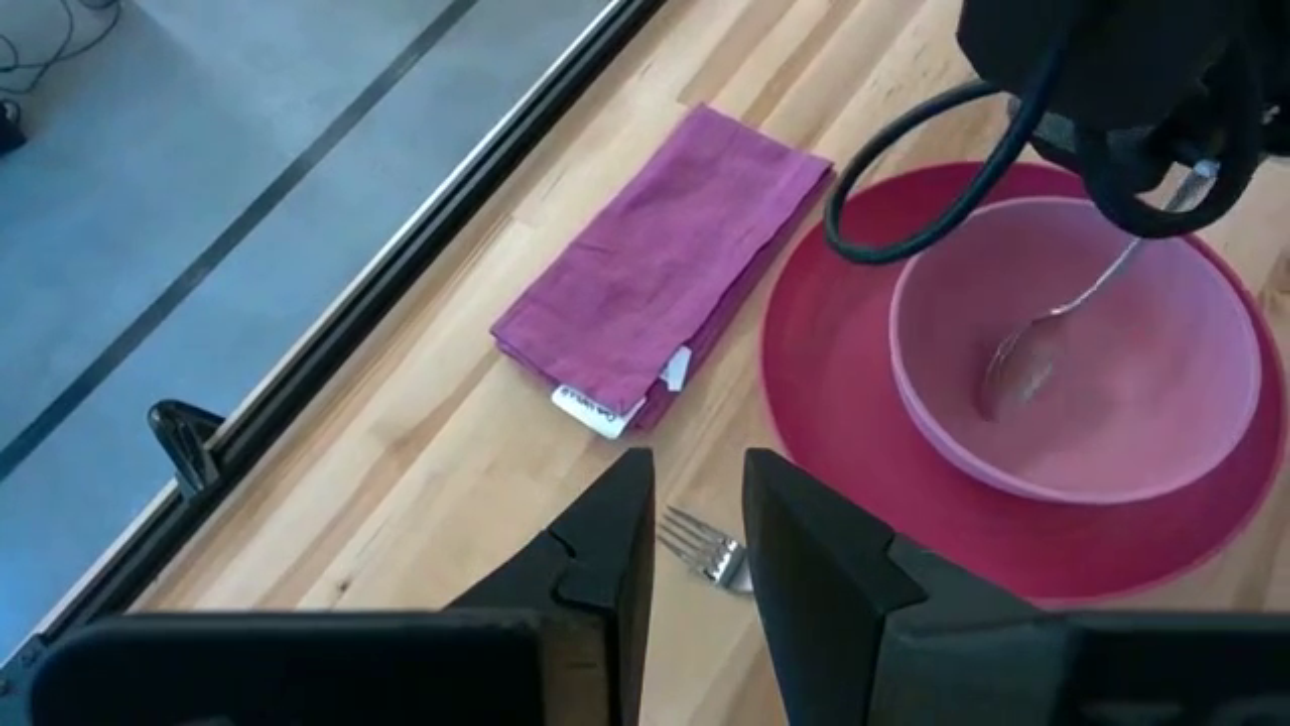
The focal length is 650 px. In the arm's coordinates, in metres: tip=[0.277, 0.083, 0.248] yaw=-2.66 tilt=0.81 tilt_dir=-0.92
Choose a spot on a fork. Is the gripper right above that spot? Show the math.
Fork: pixel (710, 551)
Going straight down, the gripper lands at: (761, 619)
Offset right in the image ≈ -0.026 m
Offset up in the image ≈ 0.036 m
Image right, in the arm's axes = (cos(yaw), sin(yaw)) = (cos(-2.66), sin(-2.66)) = (-0.886, -0.463)
Image up, in the arm's axes = (-sin(yaw), cos(yaw)) = (0.463, -0.886)
Move = offset right * image right + offset up * image up = -0.026 * (-0.886, -0.463) + 0.036 * (0.463, -0.886) = (0.040, -0.020) m
Goal = tip + move = (0.277, 0.083) + (0.040, -0.020) = (0.317, 0.063) m
Distance to move = sqrt(0.040^2 + (-0.020)^2) = 0.045 m
Lined up (within 0.02 m)? 0.045 >= 0.02, so no
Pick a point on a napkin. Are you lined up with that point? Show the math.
Napkin: pixel (641, 291)
Going straight down, the gripper lands at: (761, 619)
Offset right in the image ≈ -0.062 m
Offset up in the image ≈ 0.201 m
Image right, in the arm's axes = (cos(yaw), sin(yaw)) = (cos(-2.66), sin(-2.66)) = (-0.886, -0.463)
Image up, in the arm's axes = (-sin(yaw), cos(yaw)) = (0.463, -0.886)
Move = offset right * image right + offset up * image up = -0.062 * (-0.886, -0.463) + 0.201 * (0.463, -0.886) = (0.148, -0.149) m
Goal = tip + move = (0.277, 0.083) + (0.148, -0.149) = (0.425, -0.066) m
Distance to move = sqrt(0.148^2 + (-0.149)^2) = 0.210 m
Lined up (within 0.02 m)? 0.210 >= 0.02, so no
